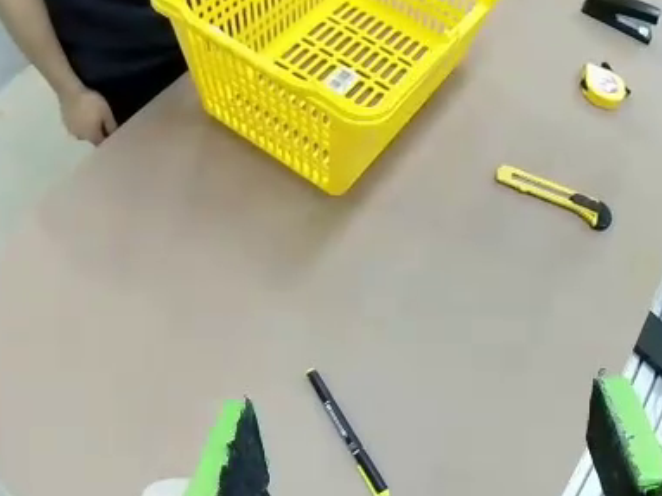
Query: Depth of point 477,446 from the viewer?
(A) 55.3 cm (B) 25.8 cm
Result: (A)
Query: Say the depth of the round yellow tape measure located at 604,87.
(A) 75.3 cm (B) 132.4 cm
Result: (A)
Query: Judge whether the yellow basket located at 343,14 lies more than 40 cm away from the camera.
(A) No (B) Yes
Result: (B)
